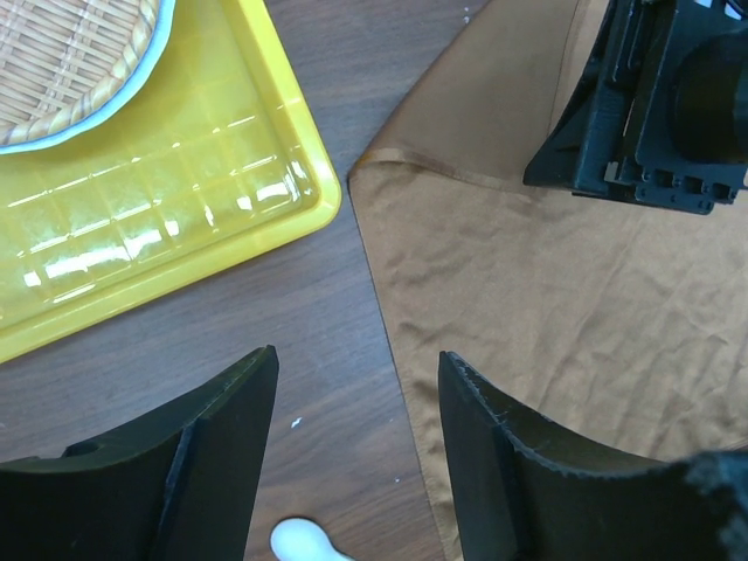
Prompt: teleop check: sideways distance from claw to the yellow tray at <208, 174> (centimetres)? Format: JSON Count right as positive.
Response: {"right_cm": -9.7}

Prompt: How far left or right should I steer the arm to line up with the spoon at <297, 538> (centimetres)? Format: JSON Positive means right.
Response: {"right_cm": -5.0}

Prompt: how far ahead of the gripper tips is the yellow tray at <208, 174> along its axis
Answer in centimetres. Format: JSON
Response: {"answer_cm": 15.6}

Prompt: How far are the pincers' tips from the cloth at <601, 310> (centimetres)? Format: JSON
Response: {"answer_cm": 28.0}

